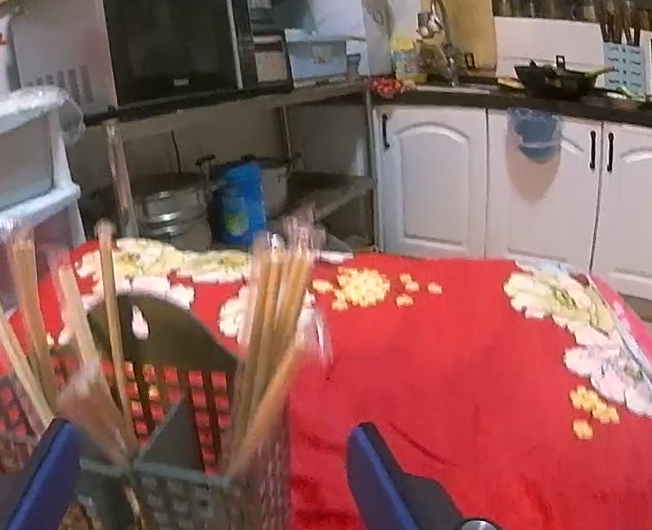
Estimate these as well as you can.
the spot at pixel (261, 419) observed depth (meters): 0.19
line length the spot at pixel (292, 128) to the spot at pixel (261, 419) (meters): 1.87
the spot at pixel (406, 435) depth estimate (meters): 0.37
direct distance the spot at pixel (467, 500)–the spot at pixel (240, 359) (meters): 0.18
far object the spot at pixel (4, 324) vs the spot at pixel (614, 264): spot at pixel (614, 264)
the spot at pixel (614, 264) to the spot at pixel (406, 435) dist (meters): 1.58
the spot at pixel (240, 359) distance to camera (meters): 0.26
